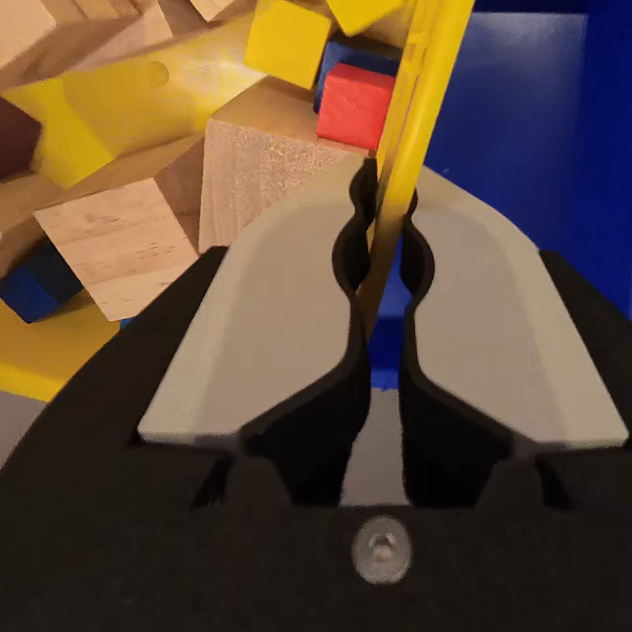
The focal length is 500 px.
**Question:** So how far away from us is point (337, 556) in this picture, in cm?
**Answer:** 5.6cm

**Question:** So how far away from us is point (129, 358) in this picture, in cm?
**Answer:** 8.1cm

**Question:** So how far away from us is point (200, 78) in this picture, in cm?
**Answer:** 17.8cm

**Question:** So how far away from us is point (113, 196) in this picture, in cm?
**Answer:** 16.9cm

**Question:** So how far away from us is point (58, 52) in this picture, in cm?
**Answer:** 13.5cm

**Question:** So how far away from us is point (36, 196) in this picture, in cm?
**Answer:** 21.3cm

